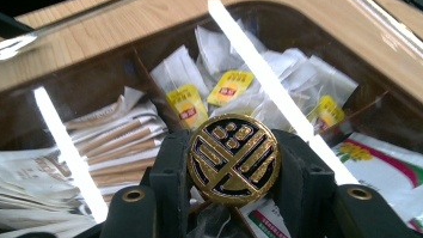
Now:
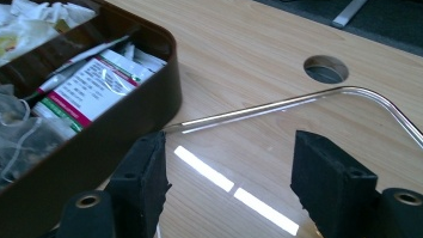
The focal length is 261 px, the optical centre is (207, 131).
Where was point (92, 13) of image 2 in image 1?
[353, 88]
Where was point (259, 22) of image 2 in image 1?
out of view
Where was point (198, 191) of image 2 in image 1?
out of view
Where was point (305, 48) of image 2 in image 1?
out of view
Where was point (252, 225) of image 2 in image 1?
out of view
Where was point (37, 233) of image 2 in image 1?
out of view
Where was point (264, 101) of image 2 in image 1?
out of view
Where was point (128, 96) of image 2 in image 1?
out of view
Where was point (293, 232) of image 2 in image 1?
out of view
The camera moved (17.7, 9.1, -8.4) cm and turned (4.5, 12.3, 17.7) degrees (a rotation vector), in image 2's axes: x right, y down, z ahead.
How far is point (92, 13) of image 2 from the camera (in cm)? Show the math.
Same point in image 1: (353, 88)
Lens distortion: small
Without the rotation = (353, 88) rotated by (-4.5, -12.3, -17.7) degrees = (271, 81)
Shift in x = 271 − 92 = 179 px
Pixels from centre = 271 − 207 = 64 px
Depth = (focal length × move right − pixels from centre × move ahead) ÷ shift = (261 × 17.7 − 64 × (-8.4)) ÷ 179 = (4619.7 − (-537.6)) ÷ 179 = 5157.3 ÷ 179 = 28.8 cm
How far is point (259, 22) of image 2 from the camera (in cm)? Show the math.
Same point in image 1: out of view, so can't triangulate
Depth ≈ 35.3 cm
